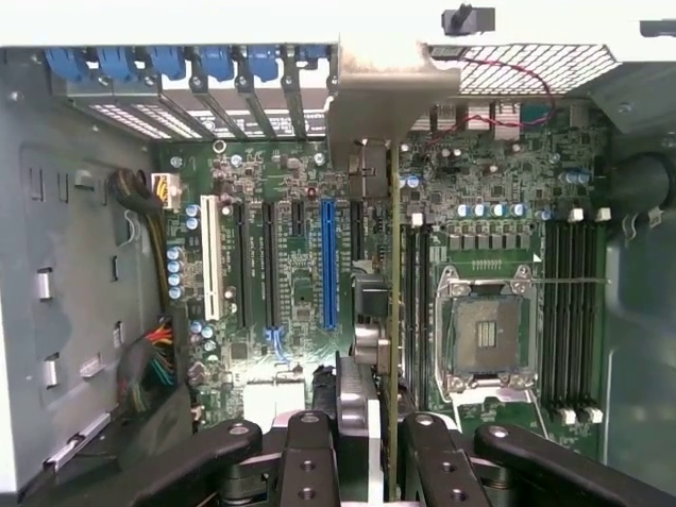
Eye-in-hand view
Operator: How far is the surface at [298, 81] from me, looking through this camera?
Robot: 18.7 cm or so.
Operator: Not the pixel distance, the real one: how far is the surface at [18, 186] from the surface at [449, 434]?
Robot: About 18.0 cm.
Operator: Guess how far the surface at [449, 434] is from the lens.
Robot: It's roughly 9.9 cm from the lens.
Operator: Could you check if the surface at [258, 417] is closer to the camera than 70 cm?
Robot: Yes
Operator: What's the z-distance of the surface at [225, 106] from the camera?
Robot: 21.3 cm, roughly.
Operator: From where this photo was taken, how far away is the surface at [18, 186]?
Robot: 16.4 cm, roughly.
